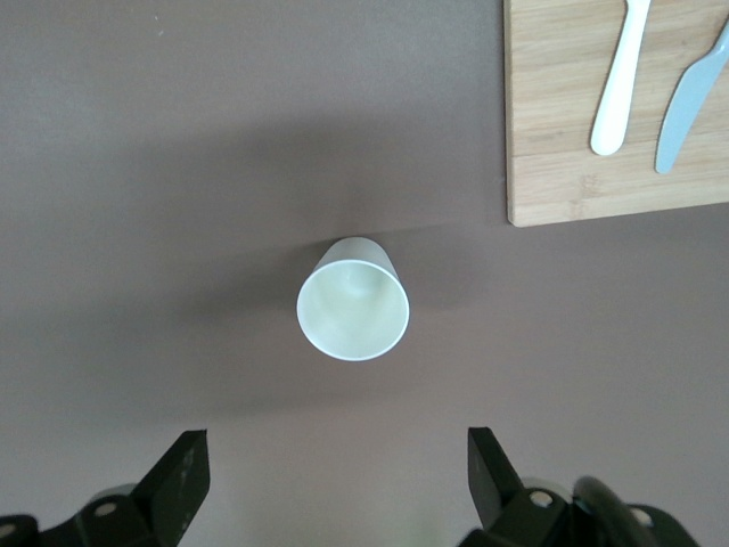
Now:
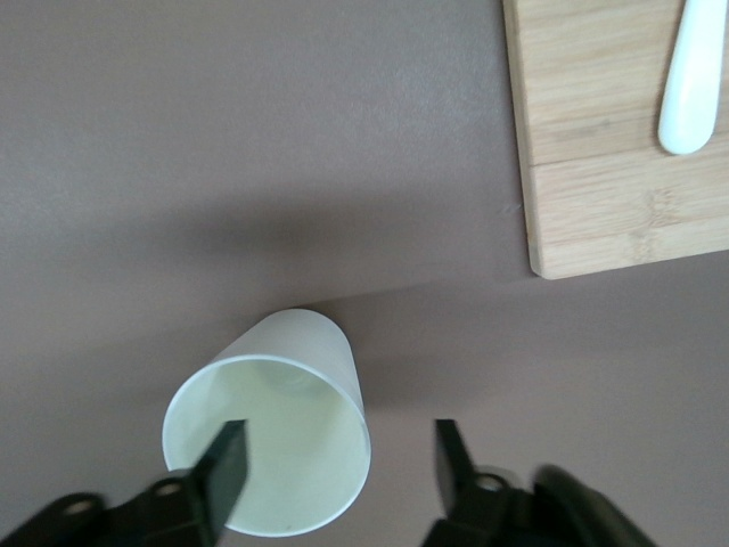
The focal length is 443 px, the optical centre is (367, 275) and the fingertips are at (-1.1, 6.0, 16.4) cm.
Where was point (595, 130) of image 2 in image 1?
[553, 136]
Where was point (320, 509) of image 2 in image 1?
[378, 346]
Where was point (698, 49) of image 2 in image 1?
[618, 92]
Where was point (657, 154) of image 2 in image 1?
[590, 153]
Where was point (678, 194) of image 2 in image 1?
[600, 178]
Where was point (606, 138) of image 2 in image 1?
[559, 142]
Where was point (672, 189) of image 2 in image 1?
[597, 175]
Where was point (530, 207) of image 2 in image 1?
[510, 181]
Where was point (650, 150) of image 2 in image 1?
[586, 151]
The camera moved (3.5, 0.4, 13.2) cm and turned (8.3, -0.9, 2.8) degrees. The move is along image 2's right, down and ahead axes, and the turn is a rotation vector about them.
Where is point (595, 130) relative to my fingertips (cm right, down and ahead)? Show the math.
In image 1: (553, 136)
Lens distortion: small
Corrected for the turn = (553, 136) rotated by (-8.3, 0.9, -2.8) degrees = (549, 195)
Shift in y = 195 − 130 = 65 px
Pixels from centre = 195 − 275 = -80 px
Depth = (focal length × move down − pixels from centre × move ahead) / shift = (443 × 0.4 − (-80) × 13.2) / 65 = (177.2 − (-1056)) / 65 = 1233.2 / 65 = 19.0 cm
Right of the camera ≈ 9.9 cm
Down from the camera ≈ -6.3 cm
Offset = (right, down, depth) − fingertips = (9.9, -6.3, 19.0) − (-1.1, 6.0, 16.4) = (11.0, -12.3, 2.6) cm
Is that point where the fingertips would close? no
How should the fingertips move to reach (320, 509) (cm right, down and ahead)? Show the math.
In image 1: (378, 346)
Lens distortion: small
Corrected for the turn = (378, 346) rotated by (-8.3, 0.9, -2.8) degrees = (391, 413)
Shift in y = 413 − 509 = -96 px
Pixels from centre = 413 − 275 = 138 px
Depth = (focal length × move down − pixels from centre × move ahead) / shift = (443 × 0.4 − 138 × 13.2) / (-96) = (177.2 − 1821.6) / (-96) = -1644.4 / (-96) = 17.1 cm
Right of the camera ≈ -1.8 cm
Down from the camera ≈ 9.2 cm
Offset = (right, down, depth) − fingertips = (-1.8, 9.2, 17.1) − (-1.1, 6.0, 16.4) = (-0.7, 3.2, 0.7) cm
Is that point where the fingertips would close? no
